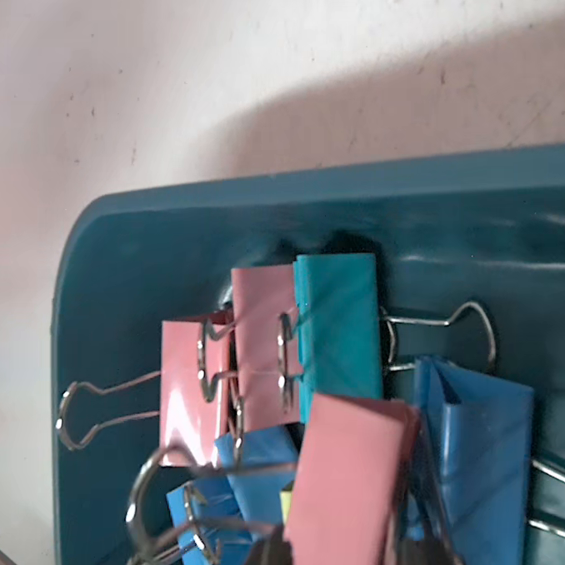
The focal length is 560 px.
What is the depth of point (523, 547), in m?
0.148
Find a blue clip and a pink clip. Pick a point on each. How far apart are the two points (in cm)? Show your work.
Blue clip: at (337, 280), depth ≈ 17.1 cm
Pink clip: at (359, 432), depth ≈ 12.1 cm
Offset across the image ≈ 2.9 cm
Depth offset = 17.1 - 12.1 = 5.0 cm
Straight-line distance = sqrt(offset across the image^2 + depth offset^2) = sqrt(2.9^2 + 5.0^2) = 5.8 cm
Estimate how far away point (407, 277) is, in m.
0.173
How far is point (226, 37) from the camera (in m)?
0.239
